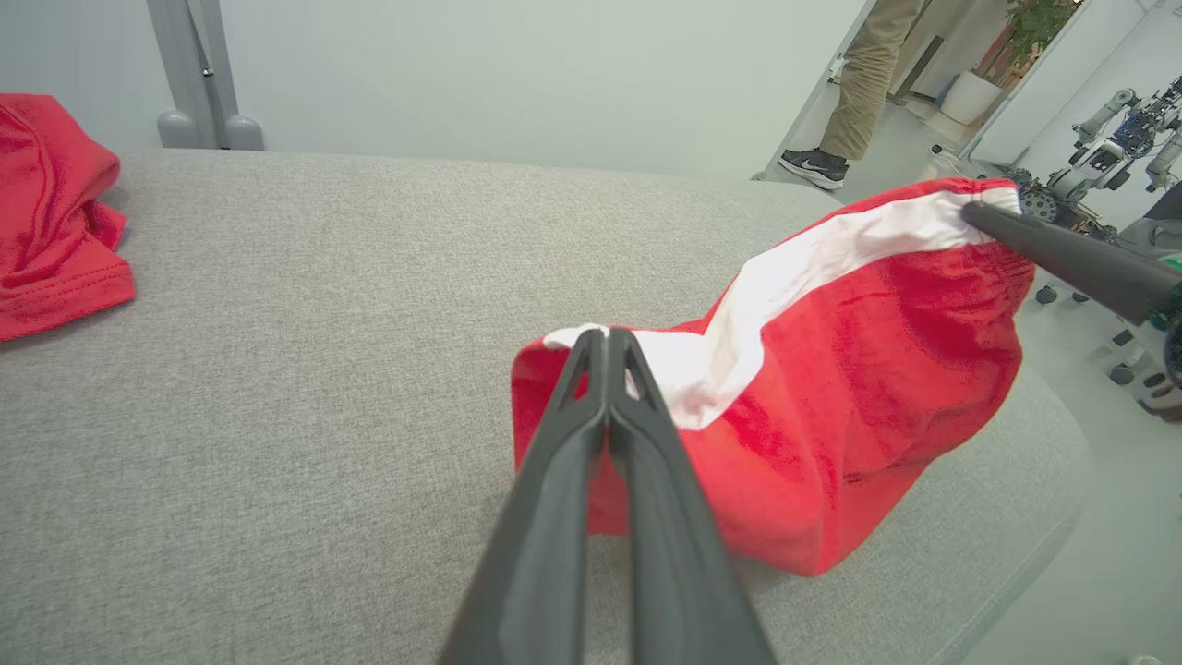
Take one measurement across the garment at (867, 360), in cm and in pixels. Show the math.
Physical size ~ 13.5 cm
Edge pixels: (797, 234), (926, 466)
Apparent size = sqrt((926 - 797)**2 + (466 - 234)**2) = 265 px
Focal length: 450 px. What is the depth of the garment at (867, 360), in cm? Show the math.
Depth = focal length * physical size / apparent size = 450 * 13.5 / 265 = 22.9 cm
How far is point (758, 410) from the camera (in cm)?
16.2
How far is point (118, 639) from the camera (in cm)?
13.1
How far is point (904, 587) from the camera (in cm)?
25.3
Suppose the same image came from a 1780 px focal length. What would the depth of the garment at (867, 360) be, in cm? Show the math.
Depth = focal length * physical size / apparent size = 1780 * 13.5 / 265 = 90.7 cm
